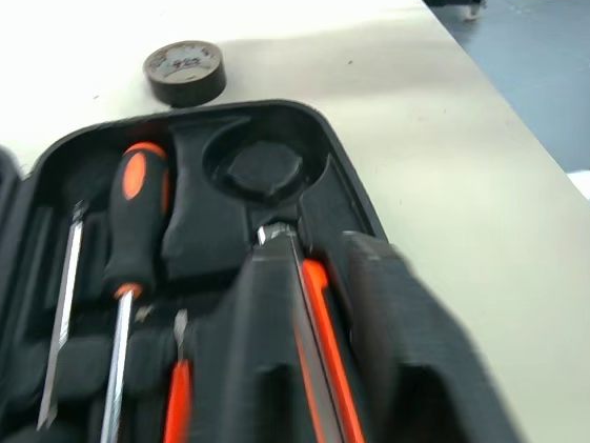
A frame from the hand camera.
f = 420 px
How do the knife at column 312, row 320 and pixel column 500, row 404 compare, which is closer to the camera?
Pixel column 500, row 404
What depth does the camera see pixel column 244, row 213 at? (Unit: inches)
7in
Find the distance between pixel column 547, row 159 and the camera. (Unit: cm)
21cm
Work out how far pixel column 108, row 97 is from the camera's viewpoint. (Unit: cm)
26cm
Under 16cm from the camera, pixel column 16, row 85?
No
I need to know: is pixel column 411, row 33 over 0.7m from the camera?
No
